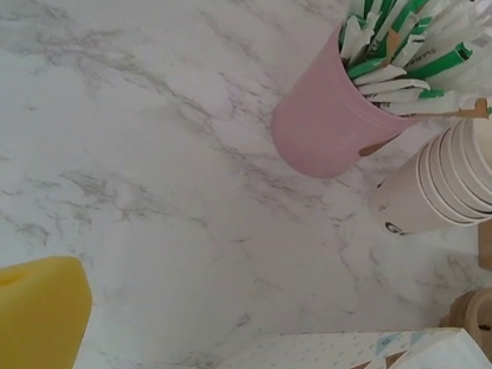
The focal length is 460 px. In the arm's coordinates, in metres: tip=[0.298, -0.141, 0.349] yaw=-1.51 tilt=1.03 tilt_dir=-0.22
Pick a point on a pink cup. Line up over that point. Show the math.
Pink cup: at (327, 126)
Going straight down, the gripper lands at: (141, 344)
Offset right in the image ~ 0.117 m
Offset up in the image ~ 0.180 m
Image right, in the arm's axes = (cos(yaw), sin(yaw)) = (cos(-1.51), sin(-1.51)) = (0.061, -0.998)
Image up, in the arm's axes = (-sin(yaw), cos(yaw)) = (0.998, 0.061)
Move = offset right * image right + offset up * image up = 0.117 * (0.061, -0.998) + 0.180 * (0.998, 0.061) = (0.187, -0.106) m
Goal = tip + move = (0.298, -0.141) + (0.187, -0.106) = (0.485, -0.247) m
Distance to move = sqrt(0.187**2 + (-0.106)**2) = 0.215 m
Lined up to begin with (within 0.02 m)? 0.215 >= 0.02, so no
